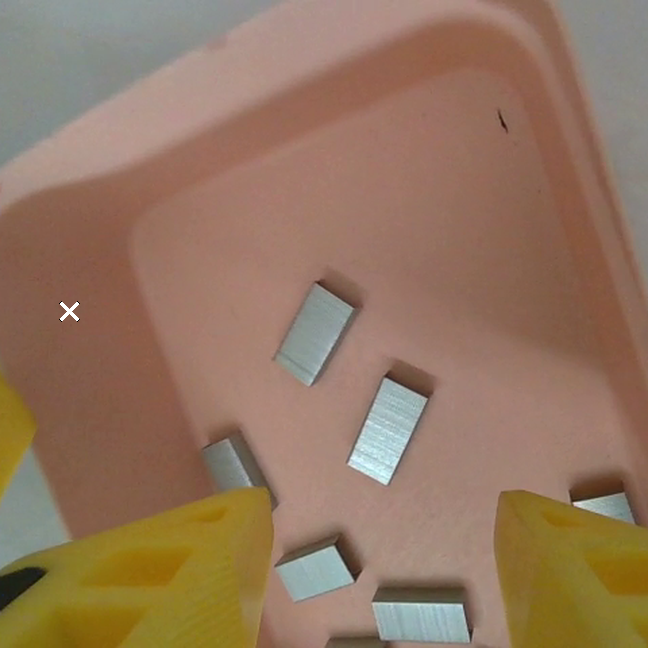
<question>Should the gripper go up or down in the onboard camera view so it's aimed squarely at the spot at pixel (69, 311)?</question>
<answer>up</answer>
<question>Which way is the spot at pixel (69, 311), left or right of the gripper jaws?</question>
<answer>left</answer>
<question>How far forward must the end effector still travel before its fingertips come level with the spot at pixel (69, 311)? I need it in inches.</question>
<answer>2.0</answer>
